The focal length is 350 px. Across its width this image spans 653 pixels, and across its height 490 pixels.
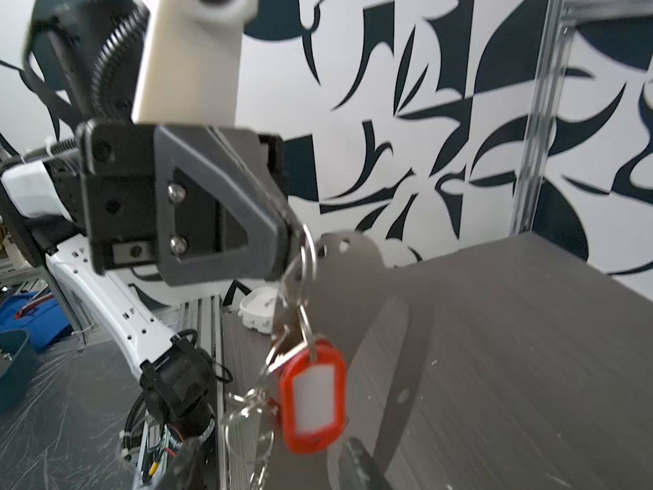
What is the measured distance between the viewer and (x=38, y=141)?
0.534 metres

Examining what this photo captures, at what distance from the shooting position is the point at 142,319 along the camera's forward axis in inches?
16.77

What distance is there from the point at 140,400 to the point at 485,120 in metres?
0.828

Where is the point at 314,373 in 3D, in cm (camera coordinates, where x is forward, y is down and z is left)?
(10.6, 3.7, 0.5)

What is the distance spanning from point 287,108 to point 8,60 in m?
0.449

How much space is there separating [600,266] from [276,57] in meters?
0.719

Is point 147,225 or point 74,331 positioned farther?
point 74,331

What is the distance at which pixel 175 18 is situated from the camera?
136 millimetres

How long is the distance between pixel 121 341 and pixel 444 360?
476 millimetres

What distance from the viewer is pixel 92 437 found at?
484 millimetres

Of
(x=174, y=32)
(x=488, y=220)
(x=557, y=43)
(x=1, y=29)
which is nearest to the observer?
(x=174, y=32)

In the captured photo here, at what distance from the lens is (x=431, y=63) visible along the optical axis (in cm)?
69.7

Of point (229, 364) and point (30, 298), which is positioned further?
point (30, 298)

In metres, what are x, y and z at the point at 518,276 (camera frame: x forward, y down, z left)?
(0.739, 0.059, -0.362)

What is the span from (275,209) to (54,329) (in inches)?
32.23

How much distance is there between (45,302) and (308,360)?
928 millimetres

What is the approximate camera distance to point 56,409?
526 mm

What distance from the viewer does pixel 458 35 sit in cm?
69.2

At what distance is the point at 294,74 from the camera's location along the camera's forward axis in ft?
2.044

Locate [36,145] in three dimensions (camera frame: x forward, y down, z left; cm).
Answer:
(53.5, -16.2, 49.9)

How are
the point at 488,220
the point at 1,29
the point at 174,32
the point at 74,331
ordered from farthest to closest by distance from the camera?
the point at 488,220
the point at 74,331
the point at 1,29
the point at 174,32

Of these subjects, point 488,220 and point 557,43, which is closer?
point 557,43

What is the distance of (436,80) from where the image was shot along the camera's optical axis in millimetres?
714
